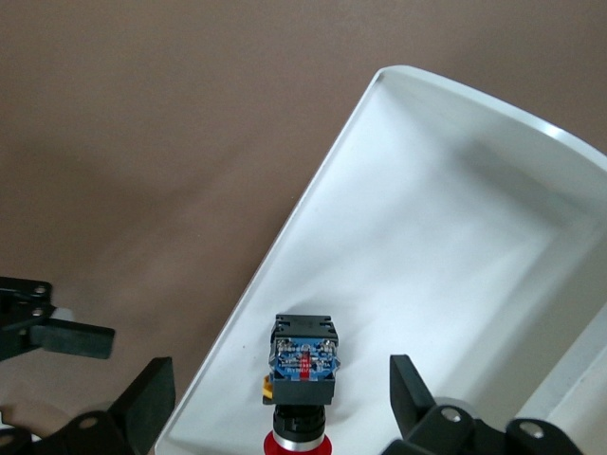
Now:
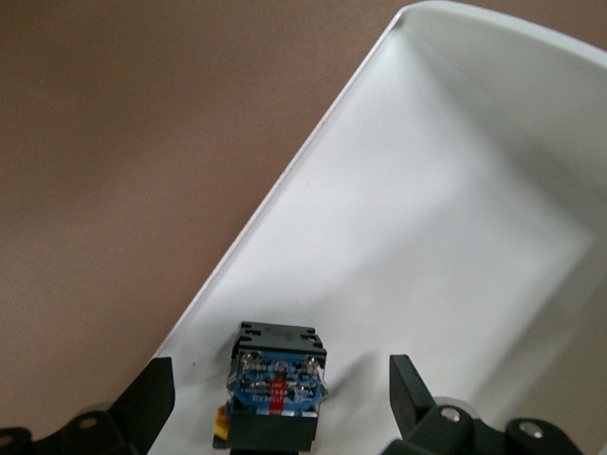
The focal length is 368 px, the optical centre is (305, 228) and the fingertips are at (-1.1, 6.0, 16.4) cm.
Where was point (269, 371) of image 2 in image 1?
[297, 351]
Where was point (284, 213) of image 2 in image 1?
[301, 237]
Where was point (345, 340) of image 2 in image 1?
[354, 324]
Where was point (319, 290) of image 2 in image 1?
[333, 287]
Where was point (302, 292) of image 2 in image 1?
[319, 292]
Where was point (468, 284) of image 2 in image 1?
[451, 275]
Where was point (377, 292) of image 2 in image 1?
[378, 286]
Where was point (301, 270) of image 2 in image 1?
[317, 276]
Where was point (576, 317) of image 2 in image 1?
[540, 295]
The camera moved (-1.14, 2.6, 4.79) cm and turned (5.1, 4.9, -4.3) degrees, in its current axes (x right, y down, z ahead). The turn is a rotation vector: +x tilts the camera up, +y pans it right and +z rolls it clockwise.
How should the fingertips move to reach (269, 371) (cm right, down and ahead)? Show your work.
Match in image 1: (297, 351)
Lens distortion: small
With the camera's turn undone = (297, 351) rotated by (-5.1, -4.9, 4.3) degrees = (254, 387)
Shift in y = 387 - 371 = 16 px
Pixels from centre = 387 - 228 = 159 px
Depth = (focal length * move down - pixels from centre * move ahead) / shift = (368 * 2.6 - 159 * 4.79) / 16 = (956.8 - 761.61) / 16 = 195.19 / 16 = 12.2 cm
Right of the camera = (x - centre x) * depth / focal length = (269 - 305) * 12.2 / 368 = -1.2 cm
Down from the camera = (y - centre y) * depth / focal length = (371 - 228) * 12.2 / 368 = 4.7 cm
Offset = (right, down, depth) - fingertips = (-1.2, 4.7, 12.2) - (-1.1, 6.0, 16.4) = (-0.1, -1.3, -4.2) cm
Between the fingers? maybe
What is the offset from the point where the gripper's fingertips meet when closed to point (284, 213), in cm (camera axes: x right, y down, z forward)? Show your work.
Match in image 1: (301, 237)
Lens distortion: small
With the camera's turn undone = (301, 237) rotated by (-5.1, -4.9, 4.3) degrees = (267, 269)
Shift in y = 269 - 213 = 56 px
Pixels from centre = 269 - 228 = 41 px
Depth = (focal length * move down - pixels from centre * move ahead) / shift = (368 * 2.6 - 41 * 4.79) / 56 = (956.8 - 196.39) / 56 = 760.41 / 56 = 13.6 cm
Right of the camera = (x - centre x) * depth / focal length = (284 - 305) * 13.6 / 368 = -0.8 cm
Down from the camera = (y - centre y) * depth / focal length = (213 - 228) * 13.6 / 368 = -0.6 cm
Offset = (right, down, depth) - fingertips = (-0.8, -0.6, 13.6) - (-1.1, 6.0, 16.4) = (0.3, -6.6, -2.8) cm
Between the fingers? no
